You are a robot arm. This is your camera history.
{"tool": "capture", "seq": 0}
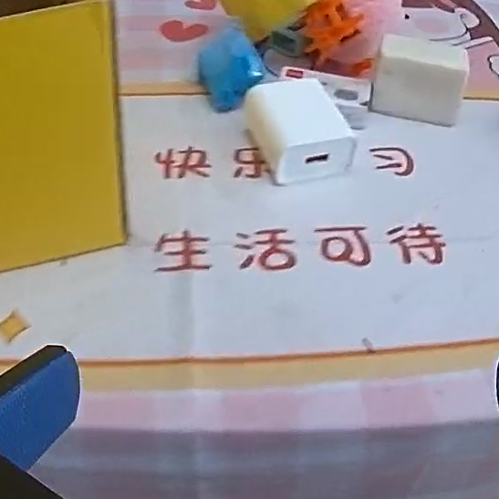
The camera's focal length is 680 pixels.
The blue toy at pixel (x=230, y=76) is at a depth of 37.8 centimetres.
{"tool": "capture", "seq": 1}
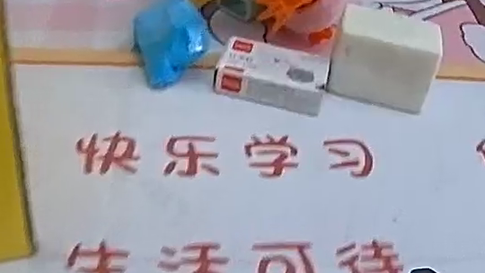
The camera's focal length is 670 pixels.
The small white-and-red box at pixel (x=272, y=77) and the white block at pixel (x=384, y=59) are 5.7 centimetres apart.
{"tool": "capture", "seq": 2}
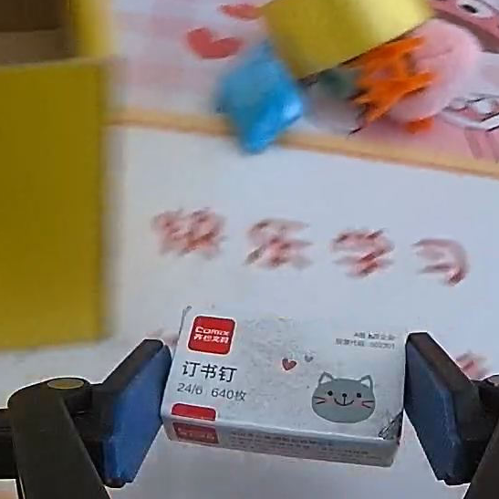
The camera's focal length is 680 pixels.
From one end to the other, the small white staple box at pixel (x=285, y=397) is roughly 4.6 centimetres.
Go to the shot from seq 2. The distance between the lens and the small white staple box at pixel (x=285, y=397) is 12.7 centimetres.
